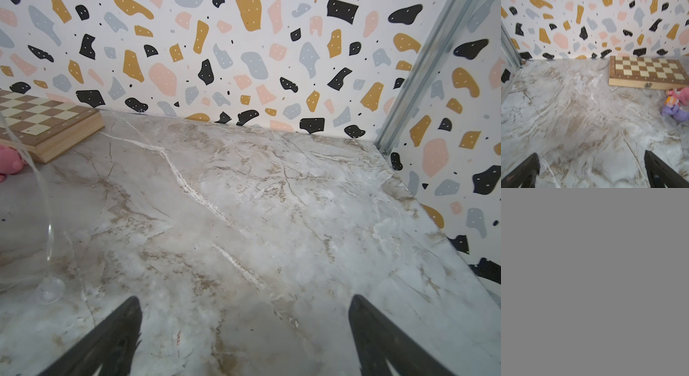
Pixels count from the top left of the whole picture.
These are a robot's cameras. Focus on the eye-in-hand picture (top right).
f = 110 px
1. Can you measure the chessboard at x=647, y=70 to the pink-purple trinket at x=677, y=105? Roughly is fine.
13 cm.
2. What's the overall length of the chessboard at x=647, y=70? Roughly is fine.
24 cm.
3. ok so the pink-purple trinket at x=677, y=105 and the chessboard at x=647, y=70, which one is further away from the camera in this shot
The chessboard.
